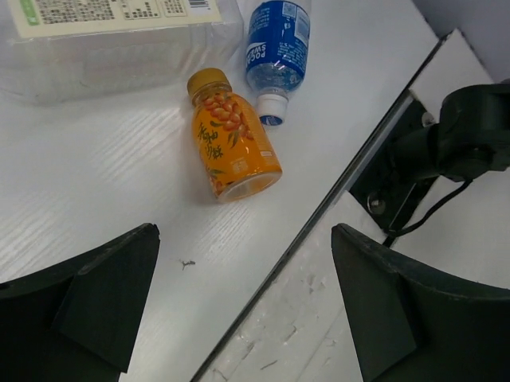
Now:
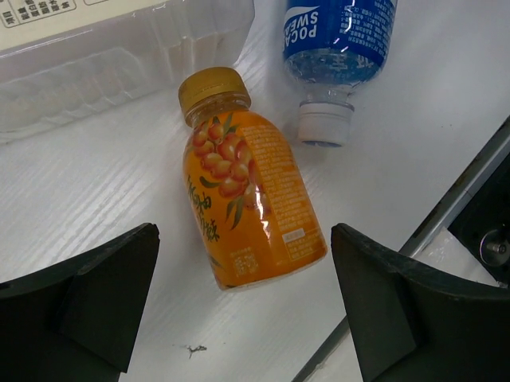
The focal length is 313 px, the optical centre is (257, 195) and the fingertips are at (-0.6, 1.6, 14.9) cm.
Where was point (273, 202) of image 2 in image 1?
[254, 135]
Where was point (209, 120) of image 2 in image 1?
[213, 94]
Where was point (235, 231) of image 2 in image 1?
[233, 149]
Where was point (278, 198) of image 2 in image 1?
[256, 134]
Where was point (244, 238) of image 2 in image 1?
[239, 152]
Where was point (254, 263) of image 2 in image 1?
[245, 165]
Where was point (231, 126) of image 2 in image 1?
[228, 96]
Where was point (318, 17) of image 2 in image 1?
[266, 47]
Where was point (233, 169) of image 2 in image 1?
[231, 116]
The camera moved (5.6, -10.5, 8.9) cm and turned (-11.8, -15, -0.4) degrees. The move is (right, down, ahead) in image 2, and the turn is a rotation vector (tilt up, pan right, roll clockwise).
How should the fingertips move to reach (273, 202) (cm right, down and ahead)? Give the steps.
In image 1: (254, 135)
Lens distortion: small
Without the rotation = (254, 135) rotated by (11.8, 15, 0.4) degrees = (341, 61)
Disparity in y = 61 − 202 = -141 px
Pixels from centre = 61 − 195 = -134 px
Depth = (focal length × move down − pixels from centre × move ahead) / disparity = (313 × (-10.5) − (-134) × 8.9) / (-141) = (-3286.5 − (-1192.6)) / (-141) = -2093.9 / (-141) = 14.9 cm
Right of the camera = (x − centre x) × depth / focal length = (273 − 257) × 14.9 / 313 = 0.8 cm
Down from the camera = (y − centre y) × depth / focal length = (202 − 195) × 14.9 / 313 = 0.3 cm
Offset = (right, down, depth) − fingertips = (0.8, 0.3, 14.9) − (-0.6, 1.6, 14.9) = (1.4, -1.3, 0.0) cm
Between the fingers? maybe
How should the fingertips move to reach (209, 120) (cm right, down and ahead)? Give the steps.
In image 1: (213, 94)
Lens distortion: small
Without the rotation = (213, 94) rotated by (11.8, 15, 0.4) degrees = (296, 17)
Disparity in y = 17 − 120 = -103 px
Pixels from centre = 17 − 195 = -178 px
Depth = (focal length × move down − pixels from centre × move ahead) / disparity = (313 × (-10.5) − (-178) × 8.9) / (-103) = (-3286.5 − (-1584.2)) / (-103) = -1702.3 / (-103) = 16.5 cm
Right of the camera = (x − centre x) × depth / focal length = (209 − 257) × 16.5 / 313 = -2.5 cm
Down from the camera = (y − centre y) × depth / focal length = (120 − 195) × 16.5 / 313 = -4.0 cm
Offset = (right, down, depth) − fingertips = (-2.5, -4.0, 16.5) − (-0.6, 1.6, 14.9) = (-1.9, -5.6, 1.6) cm
Between the fingers? no
